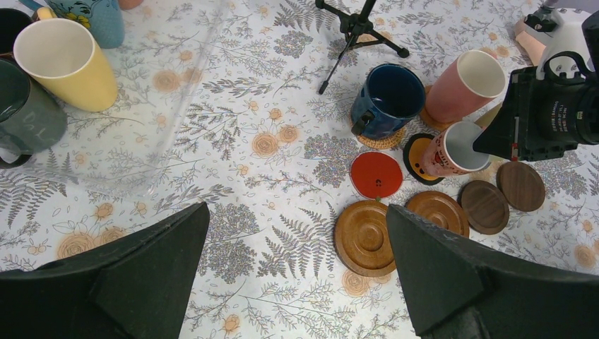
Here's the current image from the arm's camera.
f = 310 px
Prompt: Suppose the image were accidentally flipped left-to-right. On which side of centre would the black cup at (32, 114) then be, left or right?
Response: Right.

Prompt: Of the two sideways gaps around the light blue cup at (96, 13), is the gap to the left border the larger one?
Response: No.

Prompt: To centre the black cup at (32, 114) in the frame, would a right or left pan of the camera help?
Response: Left.

